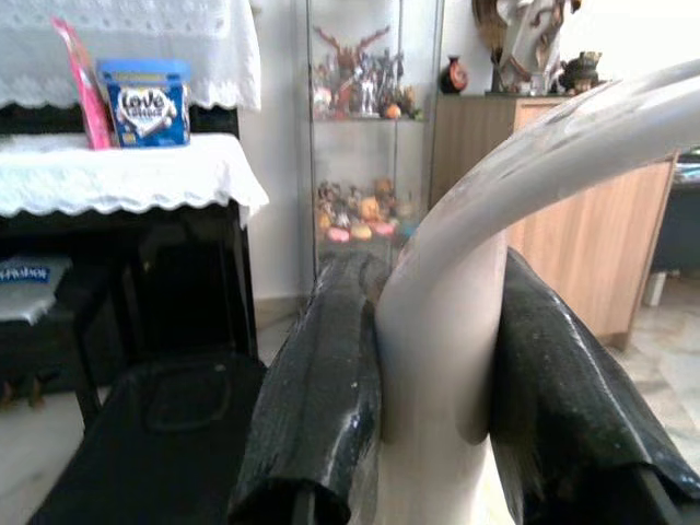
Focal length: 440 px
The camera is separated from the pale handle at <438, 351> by 0.065 m.
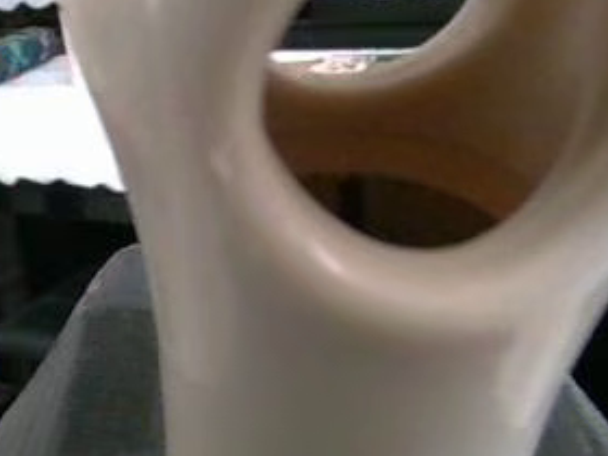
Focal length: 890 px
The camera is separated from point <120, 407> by 0.065 m.
